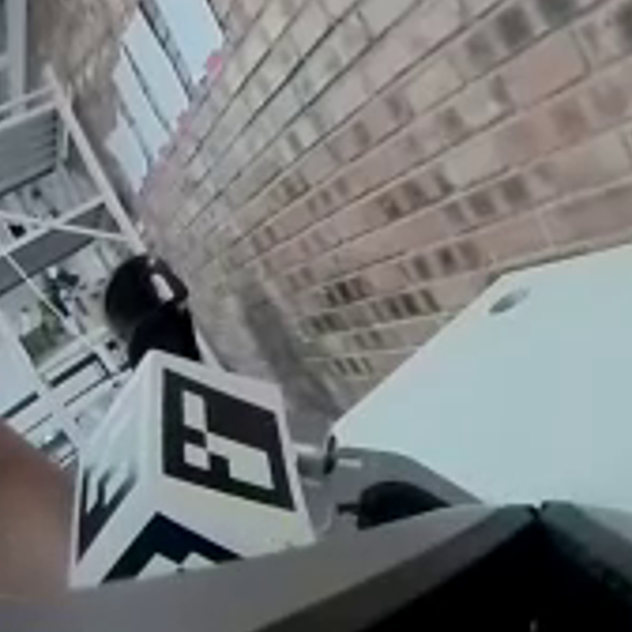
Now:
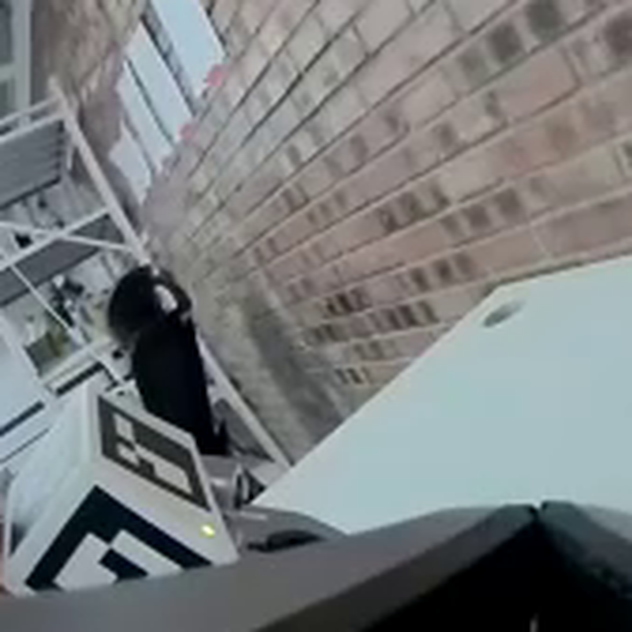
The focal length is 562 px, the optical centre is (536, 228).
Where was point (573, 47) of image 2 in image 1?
[584, 31]
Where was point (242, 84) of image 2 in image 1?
[242, 71]
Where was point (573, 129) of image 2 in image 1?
[582, 115]
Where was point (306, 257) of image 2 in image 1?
[306, 246]
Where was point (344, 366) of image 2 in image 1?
[343, 356]
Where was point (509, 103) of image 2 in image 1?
[517, 88]
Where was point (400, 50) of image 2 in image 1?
[405, 35]
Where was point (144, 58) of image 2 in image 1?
[141, 45]
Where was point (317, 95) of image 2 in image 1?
[319, 81]
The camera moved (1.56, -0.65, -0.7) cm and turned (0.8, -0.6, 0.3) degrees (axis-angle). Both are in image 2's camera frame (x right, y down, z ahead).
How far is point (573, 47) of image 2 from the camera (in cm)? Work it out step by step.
Match in image 1: (584, 31)
Lens distortion: too large to triangulate
Depth ≈ 58.6 cm
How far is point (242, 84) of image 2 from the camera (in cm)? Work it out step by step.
Match in image 1: (242, 71)
Lens distortion: too large to triangulate
Depth ≈ 101.1 cm
